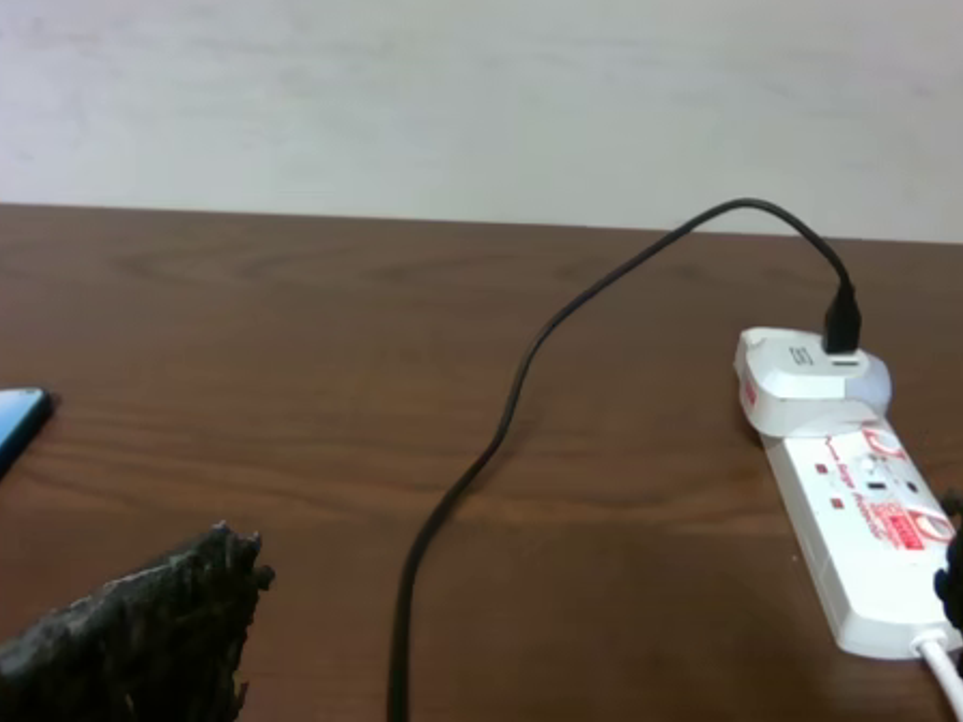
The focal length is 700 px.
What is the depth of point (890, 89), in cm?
56.4
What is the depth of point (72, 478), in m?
0.33
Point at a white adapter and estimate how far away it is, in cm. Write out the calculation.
Location: (875, 531)
Opposite edges: (793, 332), (923, 655)
Apparent span = √((923 - 793)² + (655 - 332)²) = 348 px
Actual span ≈ 15.7 cm
Depth = focal length · actual span / apparent span = 700 · 15.7 / 348 = 31.6 cm
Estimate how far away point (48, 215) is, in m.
0.59
